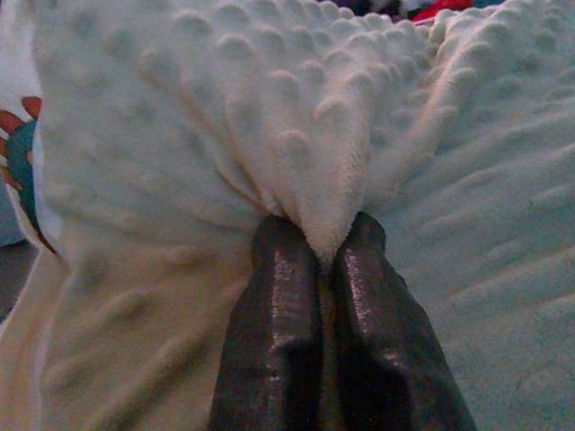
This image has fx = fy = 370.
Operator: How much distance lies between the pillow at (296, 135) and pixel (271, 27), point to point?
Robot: 5.6 cm or so.
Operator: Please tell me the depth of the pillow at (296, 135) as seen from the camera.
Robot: 9.1 cm.
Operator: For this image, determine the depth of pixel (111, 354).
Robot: Its depth is about 8.0 cm.
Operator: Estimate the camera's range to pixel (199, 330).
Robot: 8.5 cm from the camera.
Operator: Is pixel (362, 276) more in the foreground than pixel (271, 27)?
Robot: yes
